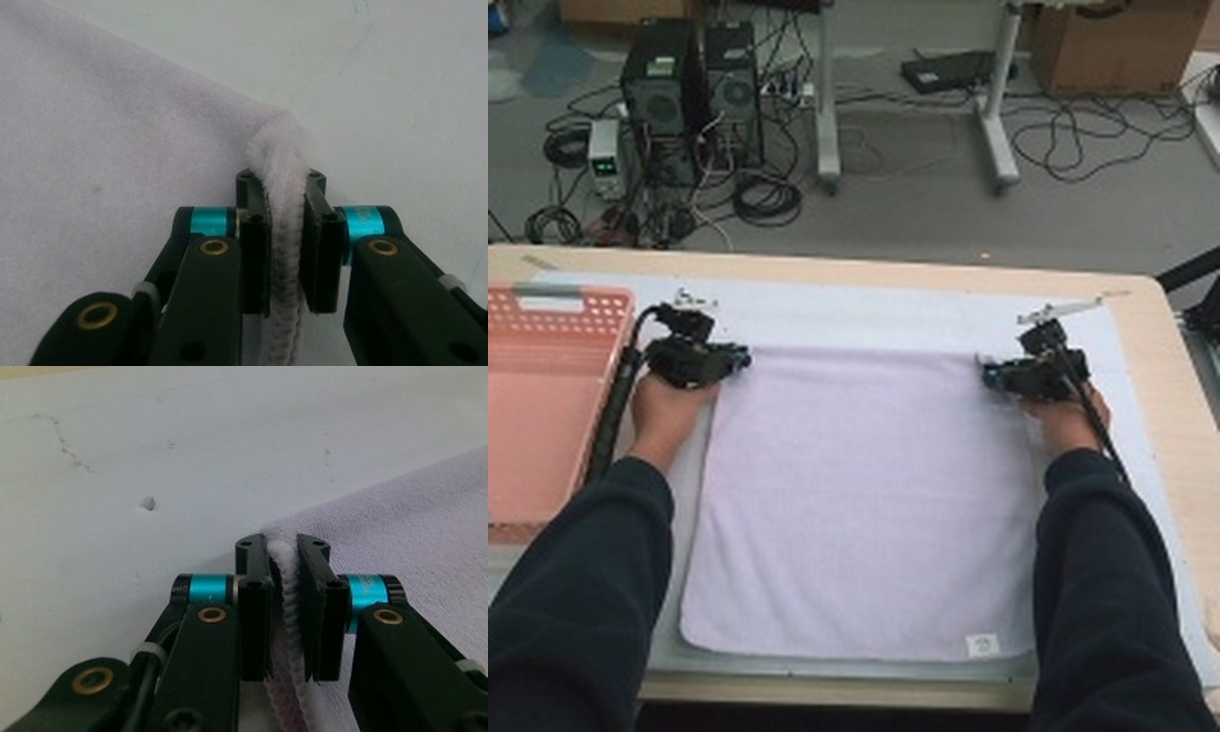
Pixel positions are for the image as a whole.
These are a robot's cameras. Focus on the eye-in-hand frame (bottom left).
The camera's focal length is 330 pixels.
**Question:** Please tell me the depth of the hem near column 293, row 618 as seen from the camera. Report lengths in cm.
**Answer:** Approx. 8.7cm

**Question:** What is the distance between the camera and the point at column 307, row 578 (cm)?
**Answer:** Approx. 8.4cm

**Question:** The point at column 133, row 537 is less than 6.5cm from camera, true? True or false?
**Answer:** False

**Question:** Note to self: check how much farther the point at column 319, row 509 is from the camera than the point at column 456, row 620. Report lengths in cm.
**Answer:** Approx. 2.4cm

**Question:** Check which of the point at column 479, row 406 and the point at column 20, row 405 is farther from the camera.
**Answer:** The point at column 479, row 406

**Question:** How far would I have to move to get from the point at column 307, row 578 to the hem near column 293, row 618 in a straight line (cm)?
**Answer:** Approx. 1.2cm

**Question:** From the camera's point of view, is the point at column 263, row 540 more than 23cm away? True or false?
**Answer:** False

